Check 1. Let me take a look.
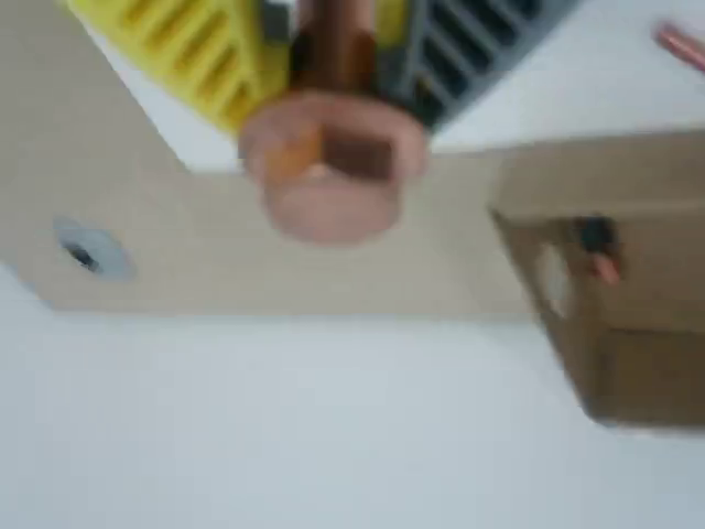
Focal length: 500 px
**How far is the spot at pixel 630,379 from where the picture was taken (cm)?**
37.7 centimetres

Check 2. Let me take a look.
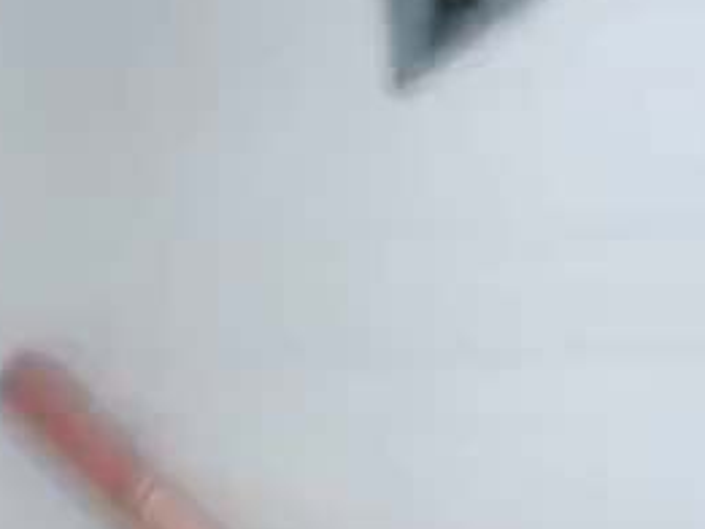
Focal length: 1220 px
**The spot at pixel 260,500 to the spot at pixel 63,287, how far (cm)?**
7.7 centimetres

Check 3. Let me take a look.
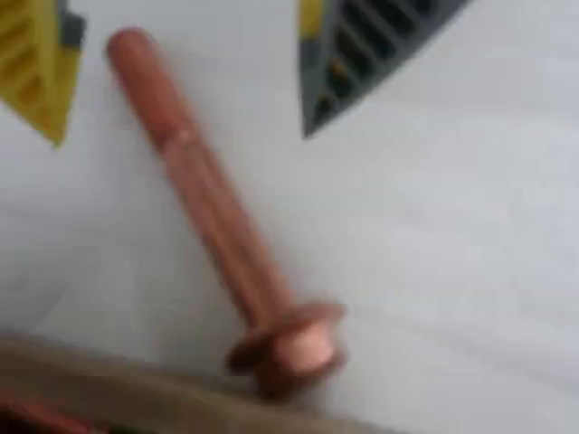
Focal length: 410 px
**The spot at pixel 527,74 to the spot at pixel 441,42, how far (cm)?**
3.6 centimetres

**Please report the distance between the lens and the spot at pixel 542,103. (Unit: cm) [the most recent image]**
15.9 centimetres

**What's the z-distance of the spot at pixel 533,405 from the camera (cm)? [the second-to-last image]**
32.0 centimetres

